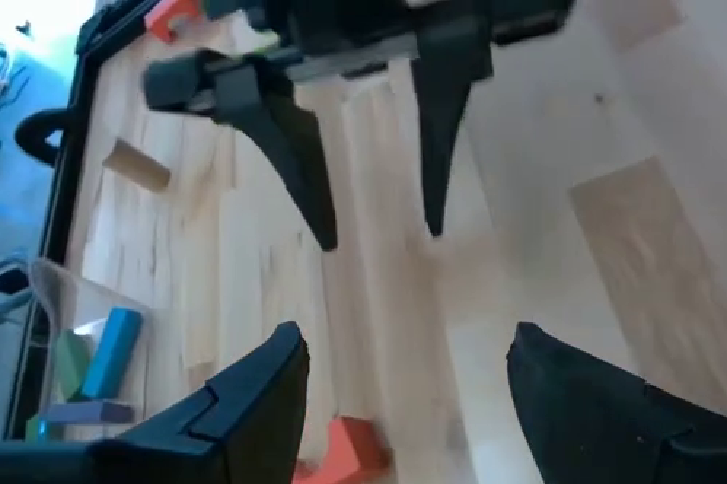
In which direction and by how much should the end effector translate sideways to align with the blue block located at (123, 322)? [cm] 21.5 left
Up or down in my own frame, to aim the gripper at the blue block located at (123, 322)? down
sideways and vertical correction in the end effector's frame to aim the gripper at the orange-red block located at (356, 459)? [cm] 1.4 left, then 11.9 down
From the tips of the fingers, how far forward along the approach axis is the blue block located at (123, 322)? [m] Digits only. 0.261
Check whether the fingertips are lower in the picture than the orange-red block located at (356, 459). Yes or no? No.
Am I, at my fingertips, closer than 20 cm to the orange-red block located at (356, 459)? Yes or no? Yes.
